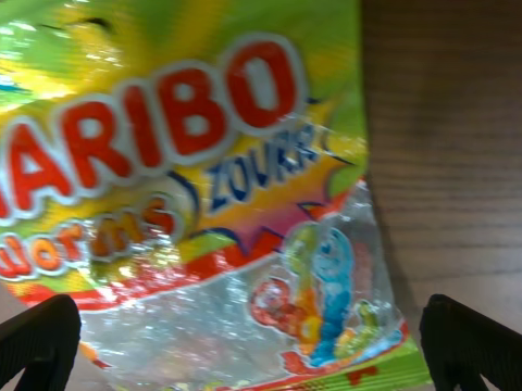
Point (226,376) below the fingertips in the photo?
Yes.
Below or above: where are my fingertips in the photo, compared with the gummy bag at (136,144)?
Below.
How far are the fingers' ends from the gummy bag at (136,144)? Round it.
6 cm.
